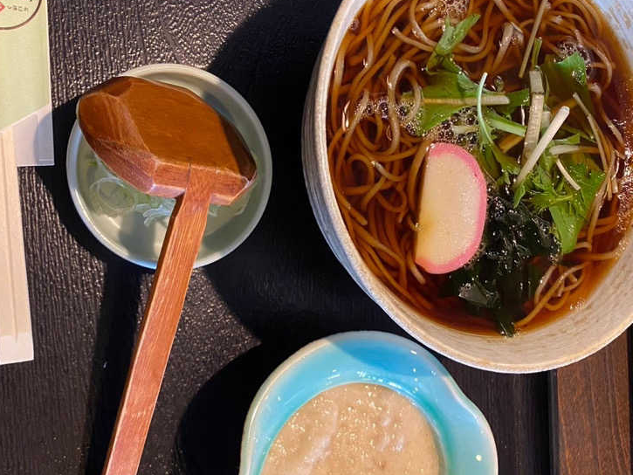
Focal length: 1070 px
[request] If I'm looking through this camera, how far away is the long wooden handle at column 141, row 394 in m? Digits only.
[reply] 0.39
[request] Any idea how wide the small white dish at column 218, row 224 is in m? Digits only.
[reply] 0.08
[request] Judging from the image, how far is the wakame seaweed at column 506, row 265 from the long wooden handle at column 141, row 394 in m? Digits only.
[reply] 0.15
